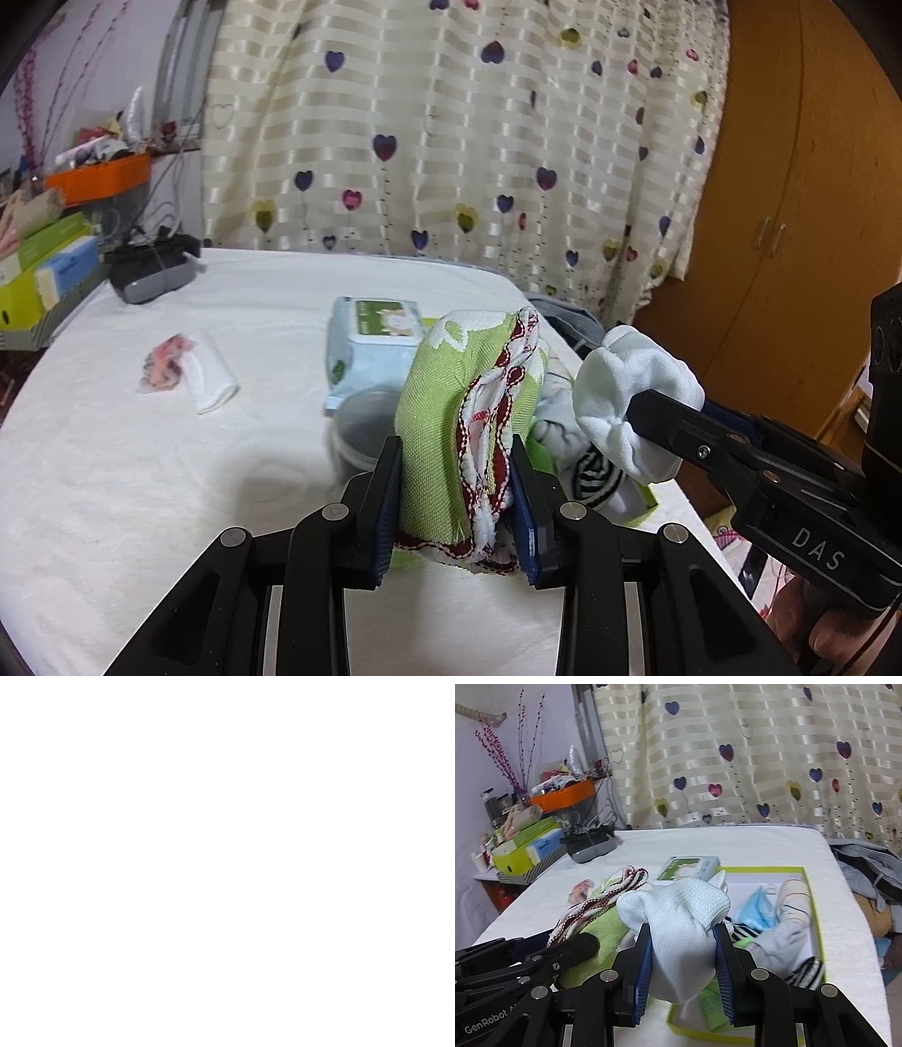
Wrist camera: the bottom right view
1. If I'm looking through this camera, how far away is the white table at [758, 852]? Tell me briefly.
It's roughly 48.7cm from the lens.
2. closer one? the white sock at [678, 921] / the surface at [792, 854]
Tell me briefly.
The white sock at [678, 921] is the nearer one.
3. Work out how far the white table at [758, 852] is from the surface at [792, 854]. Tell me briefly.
About 7.7cm apart.
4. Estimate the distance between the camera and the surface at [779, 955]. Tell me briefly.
Depth: 21.1cm.
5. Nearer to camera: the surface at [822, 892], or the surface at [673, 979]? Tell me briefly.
The surface at [673, 979], it seems.
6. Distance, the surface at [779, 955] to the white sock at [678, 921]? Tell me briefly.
Roughly 16.4cm.
